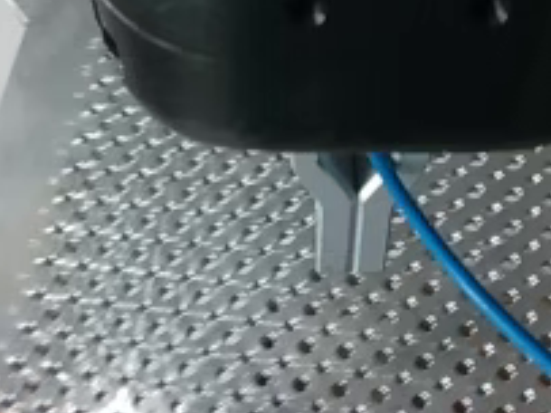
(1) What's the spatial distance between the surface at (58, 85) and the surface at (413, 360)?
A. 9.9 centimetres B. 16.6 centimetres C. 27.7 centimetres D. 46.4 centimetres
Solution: C
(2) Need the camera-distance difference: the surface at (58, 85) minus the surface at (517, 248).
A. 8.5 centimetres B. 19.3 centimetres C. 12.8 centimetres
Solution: A
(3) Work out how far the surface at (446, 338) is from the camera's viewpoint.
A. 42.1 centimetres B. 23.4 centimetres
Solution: A
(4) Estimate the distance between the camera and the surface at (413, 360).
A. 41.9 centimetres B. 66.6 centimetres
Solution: A
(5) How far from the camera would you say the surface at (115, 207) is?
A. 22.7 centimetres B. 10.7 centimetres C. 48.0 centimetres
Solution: C
